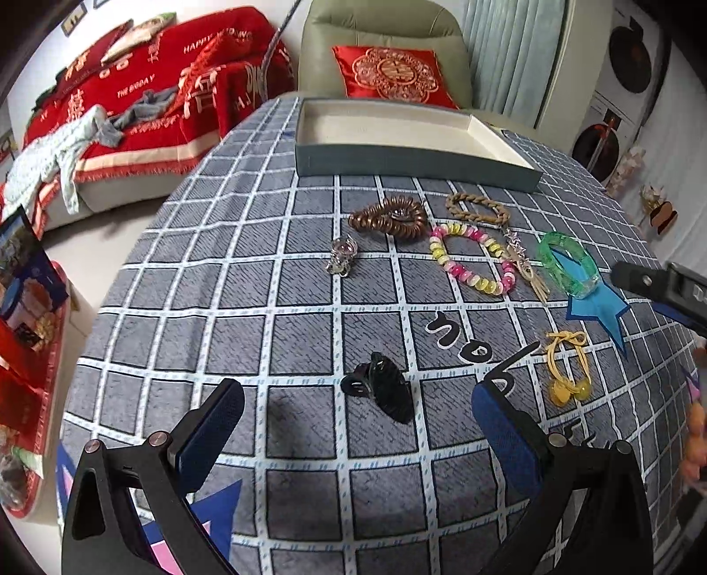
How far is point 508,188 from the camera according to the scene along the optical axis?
0.888ft

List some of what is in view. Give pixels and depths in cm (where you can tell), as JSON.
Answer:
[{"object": "pink-and-yellow bead bracelet", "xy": [473, 257]}, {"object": "small silver charm", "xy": [341, 257], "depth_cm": 17.7}, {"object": "red sofa", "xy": [133, 89]}, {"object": "brown coil bracelet", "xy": [391, 218]}, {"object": "green bangle", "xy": [568, 263]}, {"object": "braided tan bracelet", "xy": [477, 208]}]

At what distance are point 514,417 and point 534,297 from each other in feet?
0.453

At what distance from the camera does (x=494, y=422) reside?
3.27 inches

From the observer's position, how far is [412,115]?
1.198ft

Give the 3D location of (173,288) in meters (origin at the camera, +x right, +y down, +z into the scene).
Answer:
(-0.129, -0.010, 0.161)

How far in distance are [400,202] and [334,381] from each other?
5.49 inches

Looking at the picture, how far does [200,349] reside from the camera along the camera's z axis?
0.138 m

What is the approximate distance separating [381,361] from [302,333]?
0.189 feet

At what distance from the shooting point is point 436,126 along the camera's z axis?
372 mm

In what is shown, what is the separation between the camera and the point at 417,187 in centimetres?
24.4

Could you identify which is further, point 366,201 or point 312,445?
point 366,201

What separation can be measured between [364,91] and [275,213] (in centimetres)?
79.9

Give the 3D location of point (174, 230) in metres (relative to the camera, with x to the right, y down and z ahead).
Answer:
(-0.158, -0.063, 0.193)

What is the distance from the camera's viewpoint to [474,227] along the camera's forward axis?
0.215 metres

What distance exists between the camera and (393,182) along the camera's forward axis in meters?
0.244

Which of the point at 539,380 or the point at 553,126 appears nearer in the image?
the point at 539,380

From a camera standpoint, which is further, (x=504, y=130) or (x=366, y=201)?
(x=504, y=130)
